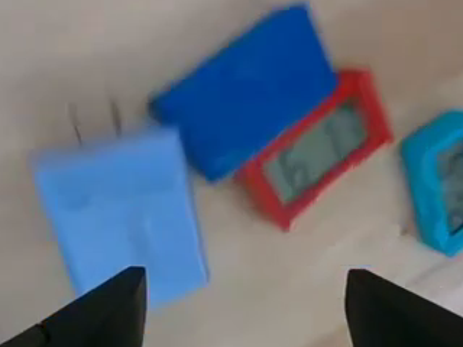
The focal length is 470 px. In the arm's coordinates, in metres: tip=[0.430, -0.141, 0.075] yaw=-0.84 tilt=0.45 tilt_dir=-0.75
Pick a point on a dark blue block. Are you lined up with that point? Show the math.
Dark blue block: at (249, 84)
Spot straight below the gripper: (167, 223)
Offset right in the picture ≈ 0.035 m
Offset up in the picture ≈ 0.042 m
Picture right, in the arm's axes = (cos(yaw), sin(yaw)) = (cos(-0.84), sin(-0.84)) = (0.667, -0.745)
Picture up, in the arm's axes = (-sin(yaw), cos(yaw)) = (0.745, 0.667)
Move = offset right · picture right + offset up · picture up = 0.035 · (0.667, -0.745) + 0.042 · (0.745, 0.667) = (0.055, 0.002) m
New position = tip + move = (0.430, -0.141) + (0.055, 0.002) = (0.485, -0.139) m
Length of the move = √(0.055² + 0.002²) = 0.055 m
Lined up (within 0.02 m)? 0.055 ≥ 0.02, so no
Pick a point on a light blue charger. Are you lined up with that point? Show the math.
Light blue charger: at (123, 214)
Spot straight below the gripper: (167, 223)
Offset right in the picture ≈ -0.013 m
Offset up in the picture ≈ 0.005 m
Picture right, in the arm's axes = (cos(yaw), sin(yaw)) = (cos(-0.84), sin(-0.84)) = (0.667, -0.745)
Picture up, in the arm's axes = (-sin(yaw), cos(yaw)) = (0.745, 0.667)
Move = offset right · picture right + offset up · picture up = -0.013 · (0.667, -0.745) + 0.005 · (0.745, 0.667) = (-0.005, 0.013) m
New position = tip + move = (0.430, -0.141) + (-0.005, 0.013) = (0.425, -0.128) m
Length of the move = √((-0.005)² + 0.013²) = 0.014 m
Lined up (within 0.02 m)? 0.014 < 0.02, so yes
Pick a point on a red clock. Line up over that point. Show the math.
Red clock: at (314, 151)
Spot straight below the gripper: (167, 223)
Offset right in the picture ≈ 0.068 m
Offset up in the picture ≈ 0.016 m
Picture right, in the arm's axes = (cos(yaw), sin(yaw)) = (cos(-0.84), sin(-0.84)) = (0.667, -0.745)
Picture up, in the arm's axes = (-sin(yaw), cos(yaw)) = (0.745, 0.667)
Move = offset right · picture right + offset up · picture up = 0.068 · (0.667, -0.745) + 0.016 · (0.745, 0.667) = (0.057, -0.040) m
New position = tip + move = (0.430, -0.141) + (0.057, -0.040) = (0.487, -0.181) m
Length of the move = √(0.057² + (-0.040)²) = 0.070 m
Lined up already (within 0.02 m)? 0.070 ≥ 0.02, so no
